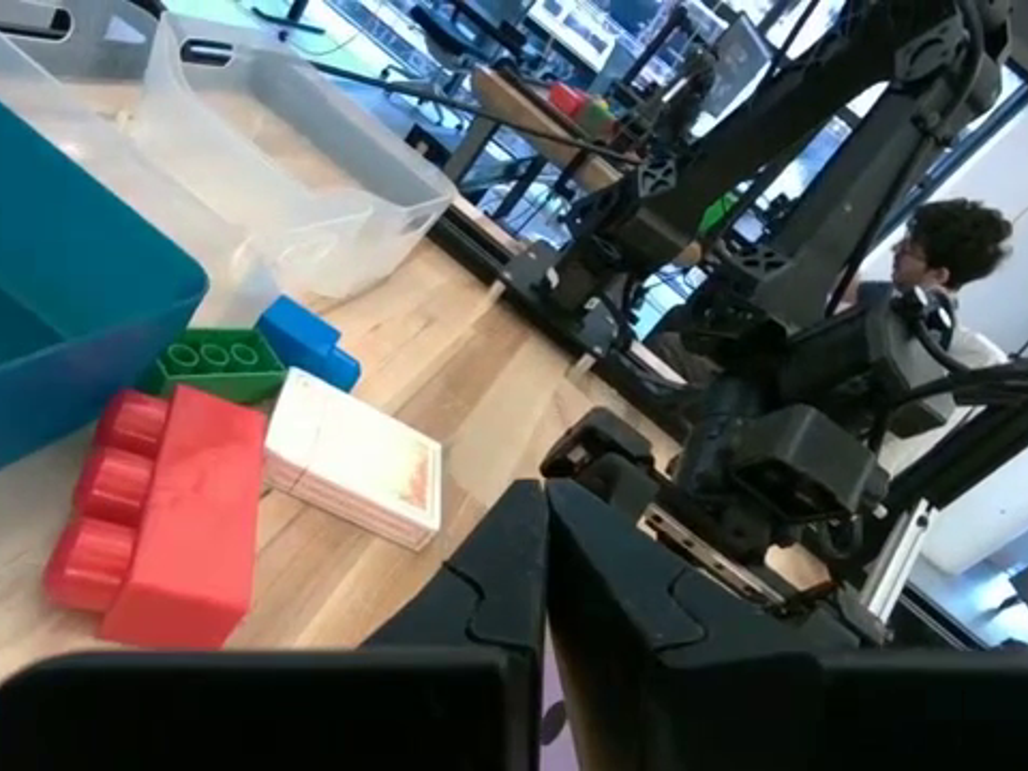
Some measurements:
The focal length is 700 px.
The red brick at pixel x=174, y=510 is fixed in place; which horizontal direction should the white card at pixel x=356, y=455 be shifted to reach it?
left
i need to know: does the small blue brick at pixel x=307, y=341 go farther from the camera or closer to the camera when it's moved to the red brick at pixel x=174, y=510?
closer
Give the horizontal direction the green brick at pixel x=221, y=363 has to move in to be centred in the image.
right
